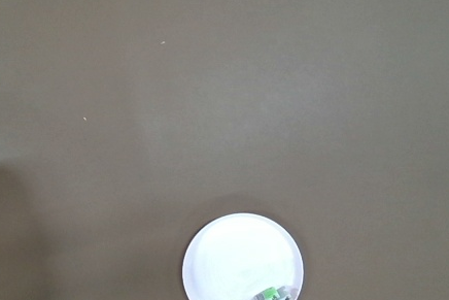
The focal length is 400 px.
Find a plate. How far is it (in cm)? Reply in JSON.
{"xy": [242, 255], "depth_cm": 62.3}
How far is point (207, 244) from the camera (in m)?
0.623
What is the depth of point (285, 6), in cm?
60.1
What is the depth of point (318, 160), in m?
0.614
